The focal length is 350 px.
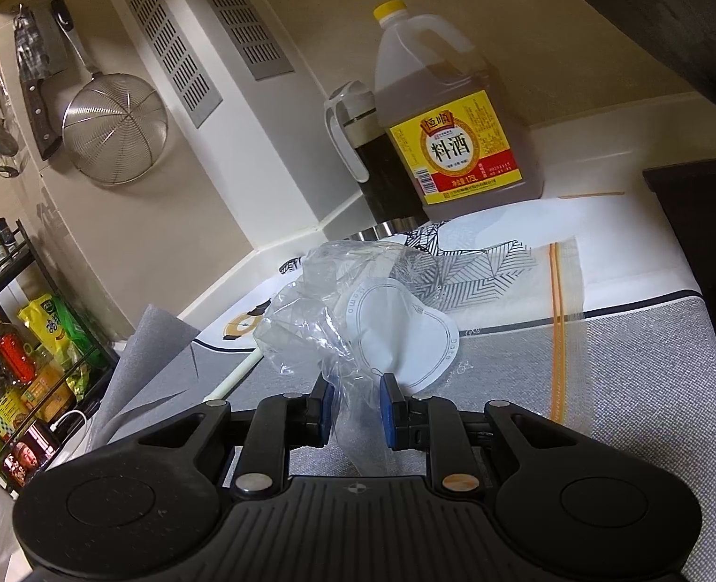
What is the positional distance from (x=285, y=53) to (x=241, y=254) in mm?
300

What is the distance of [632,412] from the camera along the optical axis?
0.09m

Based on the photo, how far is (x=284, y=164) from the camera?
392mm

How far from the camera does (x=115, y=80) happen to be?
310 millimetres

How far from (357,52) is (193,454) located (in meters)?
0.48

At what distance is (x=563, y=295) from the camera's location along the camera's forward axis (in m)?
0.16

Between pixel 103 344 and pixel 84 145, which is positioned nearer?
pixel 84 145

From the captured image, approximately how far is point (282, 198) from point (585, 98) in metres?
0.39

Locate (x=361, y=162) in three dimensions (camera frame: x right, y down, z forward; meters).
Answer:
(0.004, -0.141, 0.366)

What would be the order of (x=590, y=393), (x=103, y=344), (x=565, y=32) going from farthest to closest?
(x=103, y=344) > (x=565, y=32) > (x=590, y=393)

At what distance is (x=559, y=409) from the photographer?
116 millimetres

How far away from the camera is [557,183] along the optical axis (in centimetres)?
31.2

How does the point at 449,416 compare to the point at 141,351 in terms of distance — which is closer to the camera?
the point at 449,416

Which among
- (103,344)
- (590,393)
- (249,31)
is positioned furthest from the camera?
(103,344)

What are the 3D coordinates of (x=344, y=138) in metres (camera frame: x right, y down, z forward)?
(-0.015, -0.165, 0.355)

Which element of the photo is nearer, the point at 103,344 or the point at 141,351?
the point at 141,351

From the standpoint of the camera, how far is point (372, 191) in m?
0.40

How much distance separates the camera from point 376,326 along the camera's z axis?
162 millimetres

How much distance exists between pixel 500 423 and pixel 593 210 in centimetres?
20.1

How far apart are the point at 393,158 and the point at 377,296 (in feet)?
0.84

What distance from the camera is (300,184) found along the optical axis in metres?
0.41

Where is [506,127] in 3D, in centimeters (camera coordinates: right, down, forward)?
(13.7, -15.3, 28.1)

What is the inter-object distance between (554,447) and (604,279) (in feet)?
0.42
